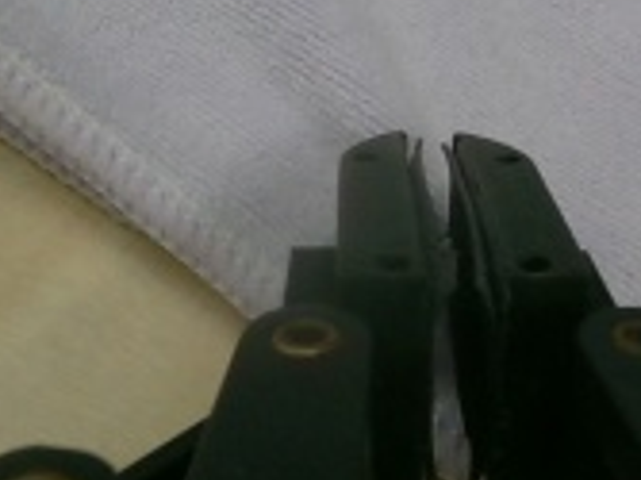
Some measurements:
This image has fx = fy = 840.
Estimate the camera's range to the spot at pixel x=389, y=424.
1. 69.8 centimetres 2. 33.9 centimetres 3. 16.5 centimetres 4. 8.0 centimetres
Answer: 4.
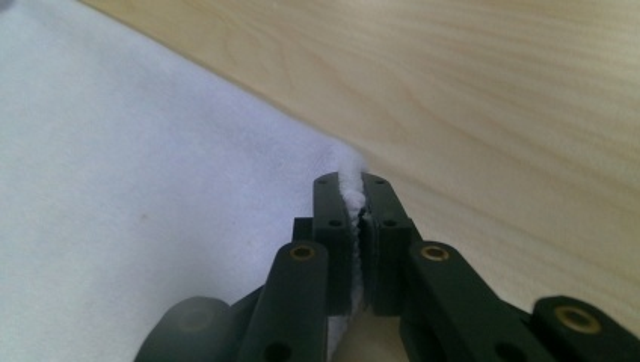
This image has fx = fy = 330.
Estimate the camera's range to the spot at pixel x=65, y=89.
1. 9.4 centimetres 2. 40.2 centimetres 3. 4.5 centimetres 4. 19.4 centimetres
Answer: 4.
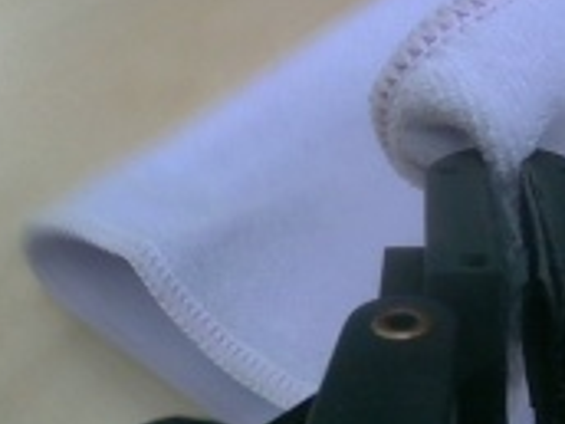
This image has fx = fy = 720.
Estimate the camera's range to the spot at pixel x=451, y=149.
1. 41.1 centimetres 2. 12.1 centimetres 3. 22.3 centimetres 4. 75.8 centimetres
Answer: 2.
